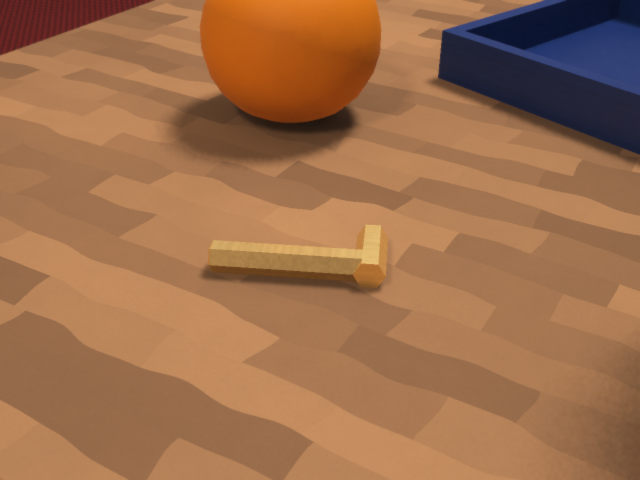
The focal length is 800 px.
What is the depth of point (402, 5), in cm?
43.4
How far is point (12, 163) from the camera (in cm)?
27.2
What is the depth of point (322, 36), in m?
0.264
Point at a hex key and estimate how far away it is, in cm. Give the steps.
Pixel: (306, 259)
Endpoints: (208, 256), (386, 256)
Apparent size = 386 − 208 = 178 px
Actual size ≈ 4.8 cm
Depth = focal length × actual size ÷ apparent size = 800 × 4.8 ÷ 178 = 21.6 cm
